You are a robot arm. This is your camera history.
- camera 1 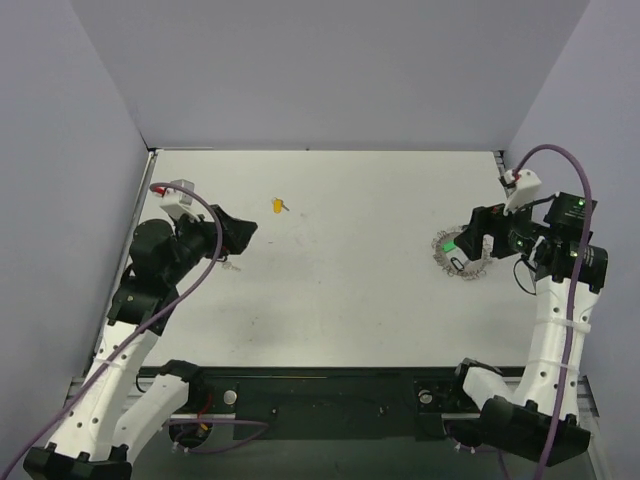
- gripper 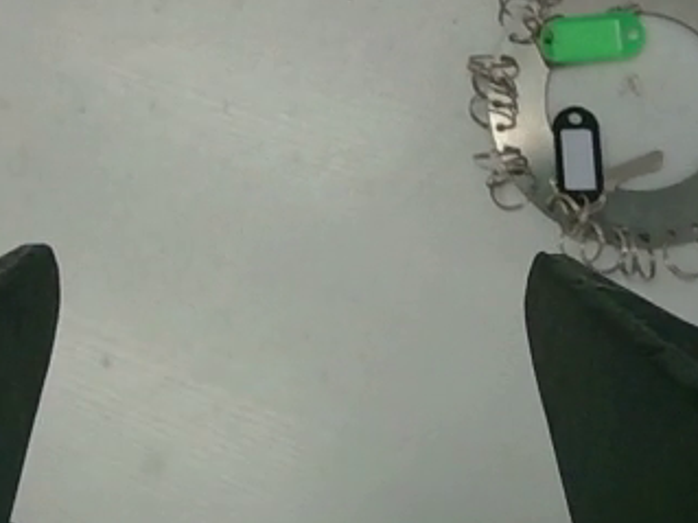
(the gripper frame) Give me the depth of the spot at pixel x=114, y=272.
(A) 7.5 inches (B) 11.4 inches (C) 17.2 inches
C
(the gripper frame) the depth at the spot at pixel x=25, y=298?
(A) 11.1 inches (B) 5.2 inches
B
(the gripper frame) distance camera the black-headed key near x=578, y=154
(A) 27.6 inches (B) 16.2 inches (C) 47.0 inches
B
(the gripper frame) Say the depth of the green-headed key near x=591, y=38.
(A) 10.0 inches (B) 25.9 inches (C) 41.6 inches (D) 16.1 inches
D
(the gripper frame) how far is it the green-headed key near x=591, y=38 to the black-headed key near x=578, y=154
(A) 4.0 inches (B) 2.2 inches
B
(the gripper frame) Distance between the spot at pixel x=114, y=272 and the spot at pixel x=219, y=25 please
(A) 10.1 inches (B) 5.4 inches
B
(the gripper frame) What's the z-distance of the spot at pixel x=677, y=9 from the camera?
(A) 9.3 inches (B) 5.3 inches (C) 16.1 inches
C
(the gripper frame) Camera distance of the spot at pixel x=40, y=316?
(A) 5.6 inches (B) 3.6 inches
A
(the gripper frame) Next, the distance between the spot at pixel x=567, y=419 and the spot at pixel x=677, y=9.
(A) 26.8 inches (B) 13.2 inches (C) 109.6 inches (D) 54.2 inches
B
